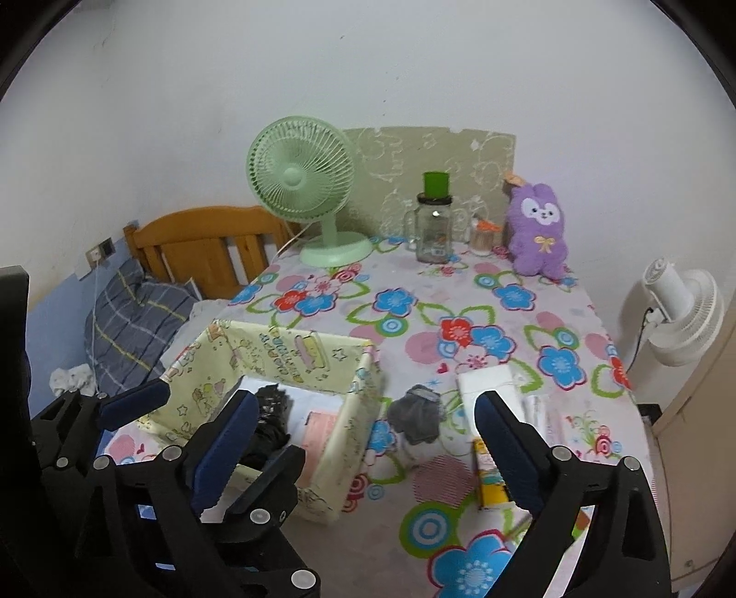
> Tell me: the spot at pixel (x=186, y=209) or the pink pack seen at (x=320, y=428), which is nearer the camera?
Pretty sure it's the pink pack seen at (x=320, y=428).
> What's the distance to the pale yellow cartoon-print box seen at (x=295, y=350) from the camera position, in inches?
Estimated at 11.2 inches.
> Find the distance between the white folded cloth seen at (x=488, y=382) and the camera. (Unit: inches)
Close to 11.4 inches.
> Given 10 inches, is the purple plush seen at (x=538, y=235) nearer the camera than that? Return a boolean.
False
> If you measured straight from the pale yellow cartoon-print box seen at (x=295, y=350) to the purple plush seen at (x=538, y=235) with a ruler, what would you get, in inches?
roughly 19.8 inches
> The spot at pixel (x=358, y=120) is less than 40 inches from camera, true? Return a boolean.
True
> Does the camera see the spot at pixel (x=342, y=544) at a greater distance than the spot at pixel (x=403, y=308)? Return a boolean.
False
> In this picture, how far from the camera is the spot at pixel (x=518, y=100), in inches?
16.4 inches from the camera.
